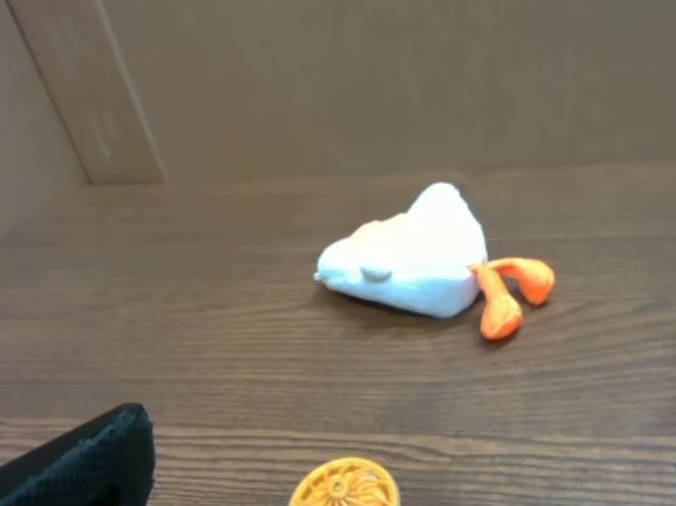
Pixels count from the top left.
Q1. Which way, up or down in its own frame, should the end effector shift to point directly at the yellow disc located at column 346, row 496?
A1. down

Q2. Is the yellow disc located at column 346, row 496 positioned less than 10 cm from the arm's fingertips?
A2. no

